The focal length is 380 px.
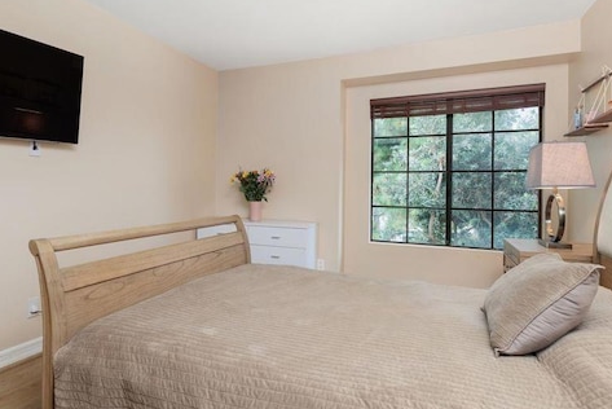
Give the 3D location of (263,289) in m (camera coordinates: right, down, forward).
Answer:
(-0.21, 0.41, 1.86)

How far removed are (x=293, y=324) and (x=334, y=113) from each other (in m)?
2.77

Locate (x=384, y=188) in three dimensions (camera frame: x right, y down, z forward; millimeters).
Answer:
(788, -173, 4040)

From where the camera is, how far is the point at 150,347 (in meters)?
1.19

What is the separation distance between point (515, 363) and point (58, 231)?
8.60 ft

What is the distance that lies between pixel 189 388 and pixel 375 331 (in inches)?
24.9

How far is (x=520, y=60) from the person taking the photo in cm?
328

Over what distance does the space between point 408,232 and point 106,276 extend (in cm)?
309

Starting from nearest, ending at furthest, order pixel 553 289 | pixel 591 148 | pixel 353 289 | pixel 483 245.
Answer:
pixel 553 289
pixel 353 289
pixel 591 148
pixel 483 245

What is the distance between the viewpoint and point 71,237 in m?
1.35

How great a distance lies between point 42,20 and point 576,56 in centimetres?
390

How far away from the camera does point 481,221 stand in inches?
147

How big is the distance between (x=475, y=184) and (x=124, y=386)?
11.2ft

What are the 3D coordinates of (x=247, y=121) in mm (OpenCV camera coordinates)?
(-646, -913, 4110)

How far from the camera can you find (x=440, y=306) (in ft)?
5.55

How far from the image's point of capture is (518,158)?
3603 mm

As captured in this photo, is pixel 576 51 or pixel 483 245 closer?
pixel 576 51

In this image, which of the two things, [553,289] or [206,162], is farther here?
[206,162]

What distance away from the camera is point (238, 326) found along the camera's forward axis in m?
1.36

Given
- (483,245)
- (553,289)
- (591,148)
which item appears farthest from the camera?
(483,245)

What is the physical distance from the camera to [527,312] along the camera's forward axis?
1.21 meters

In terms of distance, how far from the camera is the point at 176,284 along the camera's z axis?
1.86 m
